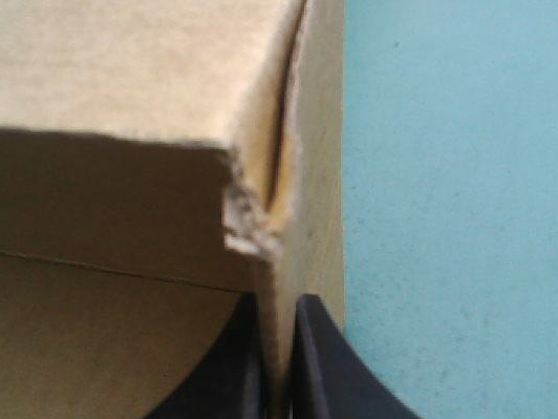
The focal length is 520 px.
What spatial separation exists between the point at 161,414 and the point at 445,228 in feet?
0.783

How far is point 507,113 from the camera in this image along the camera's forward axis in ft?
1.039

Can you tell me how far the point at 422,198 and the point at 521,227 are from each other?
0.174ft

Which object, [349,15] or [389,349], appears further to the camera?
[349,15]

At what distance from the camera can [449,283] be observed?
0.888 feet

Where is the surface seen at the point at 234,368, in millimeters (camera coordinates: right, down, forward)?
(-7, 26, 87)

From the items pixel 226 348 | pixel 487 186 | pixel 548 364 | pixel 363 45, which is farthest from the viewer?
pixel 363 45

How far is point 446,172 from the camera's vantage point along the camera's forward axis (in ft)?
0.992

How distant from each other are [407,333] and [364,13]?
0.235 m

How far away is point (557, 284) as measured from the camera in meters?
0.263

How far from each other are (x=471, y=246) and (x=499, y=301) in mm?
32

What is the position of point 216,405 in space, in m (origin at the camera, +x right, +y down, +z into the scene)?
(-0.009, 0.028, 0.075)

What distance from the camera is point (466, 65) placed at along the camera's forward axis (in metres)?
0.340

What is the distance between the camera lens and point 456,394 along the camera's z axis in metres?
0.245

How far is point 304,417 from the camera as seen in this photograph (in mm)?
85

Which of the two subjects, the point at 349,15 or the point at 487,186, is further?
the point at 349,15

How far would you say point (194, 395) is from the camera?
78 mm

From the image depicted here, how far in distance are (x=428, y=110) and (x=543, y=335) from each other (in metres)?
0.146

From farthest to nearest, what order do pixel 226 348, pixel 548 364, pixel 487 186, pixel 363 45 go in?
pixel 363 45
pixel 487 186
pixel 548 364
pixel 226 348

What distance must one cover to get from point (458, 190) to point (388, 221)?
0.044 metres

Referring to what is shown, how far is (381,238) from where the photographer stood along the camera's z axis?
28.8cm

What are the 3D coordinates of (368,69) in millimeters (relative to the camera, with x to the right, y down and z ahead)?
(61, -95, 350)
